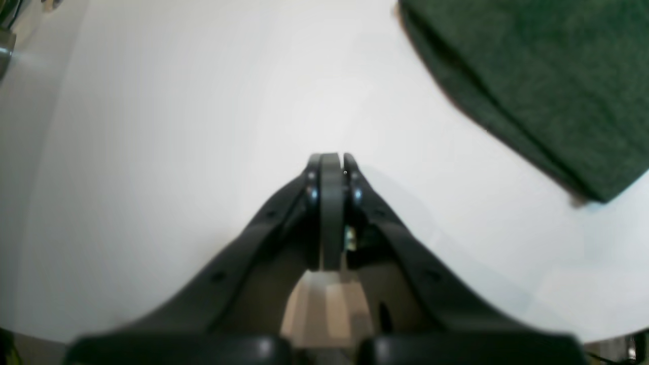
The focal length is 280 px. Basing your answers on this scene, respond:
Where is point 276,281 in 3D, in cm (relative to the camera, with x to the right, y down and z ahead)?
(-1.6, 2.8, 8.1)

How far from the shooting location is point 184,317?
2.04 inches

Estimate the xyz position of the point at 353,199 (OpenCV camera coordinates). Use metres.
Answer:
(0.008, 0.005, 0.095)

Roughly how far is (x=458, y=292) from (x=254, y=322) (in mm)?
48

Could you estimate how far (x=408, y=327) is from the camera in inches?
2.50

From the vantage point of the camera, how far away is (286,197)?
0.308 feet

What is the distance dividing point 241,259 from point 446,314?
0.154 ft

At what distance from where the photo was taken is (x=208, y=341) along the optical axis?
0.128 feet

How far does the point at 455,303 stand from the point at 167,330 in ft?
0.18

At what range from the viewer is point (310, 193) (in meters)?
0.10

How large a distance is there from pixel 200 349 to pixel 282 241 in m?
0.04

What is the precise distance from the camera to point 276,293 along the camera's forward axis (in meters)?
0.08

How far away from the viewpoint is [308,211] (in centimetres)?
9.6

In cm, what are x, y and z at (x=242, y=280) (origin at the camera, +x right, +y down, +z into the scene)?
(-2.0, 2.1, 6.1)

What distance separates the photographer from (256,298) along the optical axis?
68 mm

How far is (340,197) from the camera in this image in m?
0.10

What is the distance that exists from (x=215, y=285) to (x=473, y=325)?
0.172ft
